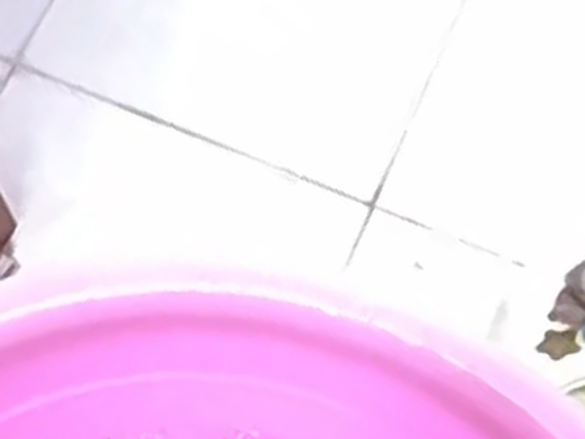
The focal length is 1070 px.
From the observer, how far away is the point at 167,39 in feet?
2.813

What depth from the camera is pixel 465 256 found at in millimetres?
782

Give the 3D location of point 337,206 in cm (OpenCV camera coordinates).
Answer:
(3.3, -1.0, 79.9)

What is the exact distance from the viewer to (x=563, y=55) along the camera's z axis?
866 millimetres

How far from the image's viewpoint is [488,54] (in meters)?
0.859

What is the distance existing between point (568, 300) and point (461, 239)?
0.110 meters

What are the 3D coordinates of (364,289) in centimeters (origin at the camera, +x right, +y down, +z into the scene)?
(5.1, 5.0, 77.0)

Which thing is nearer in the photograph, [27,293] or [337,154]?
[27,293]

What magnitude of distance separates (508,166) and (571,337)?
166 mm

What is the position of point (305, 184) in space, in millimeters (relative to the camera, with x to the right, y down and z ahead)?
(9, -26, 807)

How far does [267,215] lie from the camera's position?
0.797 meters

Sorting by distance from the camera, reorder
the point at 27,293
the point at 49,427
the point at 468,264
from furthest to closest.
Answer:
the point at 468,264, the point at 49,427, the point at 27,293

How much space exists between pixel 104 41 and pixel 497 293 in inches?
14.30

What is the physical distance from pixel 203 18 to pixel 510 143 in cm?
26.2

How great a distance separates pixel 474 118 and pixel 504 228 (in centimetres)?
9.5

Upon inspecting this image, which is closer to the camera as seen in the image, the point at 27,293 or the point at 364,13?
the point at 27,293

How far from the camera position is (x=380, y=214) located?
2.611 feet

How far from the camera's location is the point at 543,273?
2.513 feet

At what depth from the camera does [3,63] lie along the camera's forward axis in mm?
834

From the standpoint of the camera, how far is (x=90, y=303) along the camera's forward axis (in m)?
0.408

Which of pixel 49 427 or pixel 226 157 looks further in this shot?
pixel 226 157

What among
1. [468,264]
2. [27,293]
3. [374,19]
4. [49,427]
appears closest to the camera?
[27,293]

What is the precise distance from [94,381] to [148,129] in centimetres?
38.5
